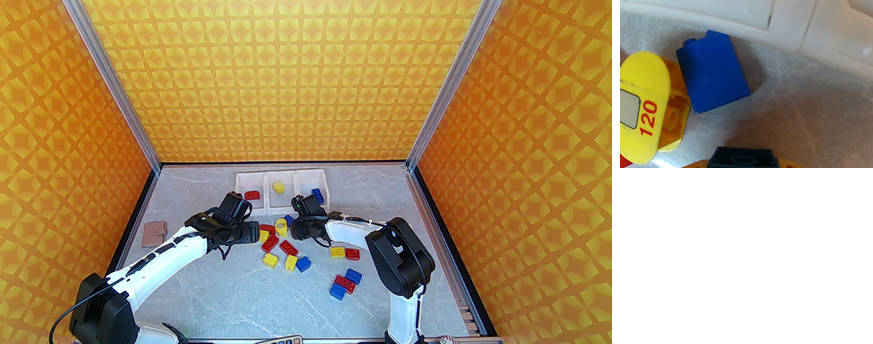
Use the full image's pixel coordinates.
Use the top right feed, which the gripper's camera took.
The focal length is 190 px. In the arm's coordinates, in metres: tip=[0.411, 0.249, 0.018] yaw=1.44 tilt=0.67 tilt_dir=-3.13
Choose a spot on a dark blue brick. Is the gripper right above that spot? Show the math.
Dark blue brick: pixel (742, 167)
Spot straight below the gripper: (741, 162)
Gap right in the picture ≈ 0.002 m
Gap up in the picture ≈ 0.005 m (as if seen from straight overhead; perspective puts the point's pixel below the landing spot)
Picture right, in the arm's axes = (cos(yaw), sin(yaw)) = (cos(1.44), sin(1.44)) = (0.130, 0.991)
Picture up, in the arm's axes = (-sin(yaw), cos(yaw)) = (-0.991, 0.130)
Move = gap right × picture right + gap up × picture up = 0.002 × (0.130, 0.991) + 0.005 × (-0.991, 0.130) = (-0.005, 0.003) m
Target = tip + move = (0.411, 0.249) + (-0.005, 0.003) = (0.406, 0.252) m
Length of the move = √((-0.005)² + 0.003²) = 0.006 m
Lined up (within 0.02 m)? 0.006 < 0.02, so yes
